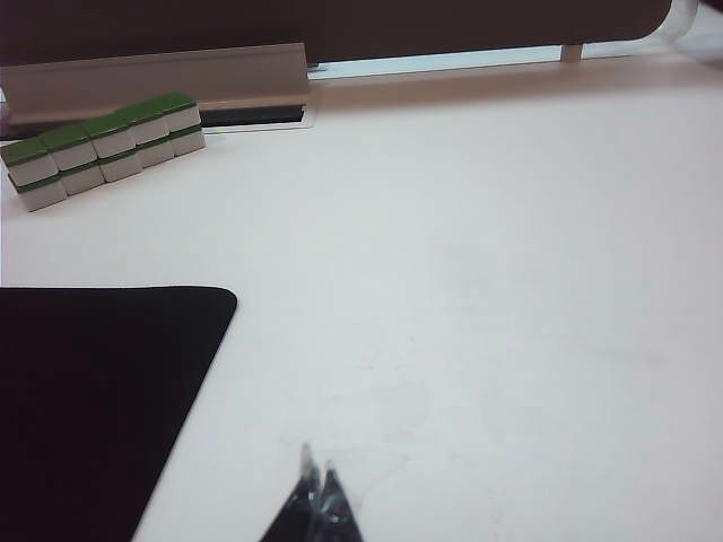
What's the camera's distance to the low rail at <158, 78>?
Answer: ~61.0 centimeters.
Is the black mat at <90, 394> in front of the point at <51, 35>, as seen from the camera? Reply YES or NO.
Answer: YES.
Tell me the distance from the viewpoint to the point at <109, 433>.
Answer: ~24.2 centimeters.
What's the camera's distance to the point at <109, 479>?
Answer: ~22.3 centimeters.
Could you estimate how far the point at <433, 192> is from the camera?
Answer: ~40.6 centimeters.
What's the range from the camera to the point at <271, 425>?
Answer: ~24.3 centimeters.
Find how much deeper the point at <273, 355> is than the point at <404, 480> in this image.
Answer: ~6.2 centimeters.
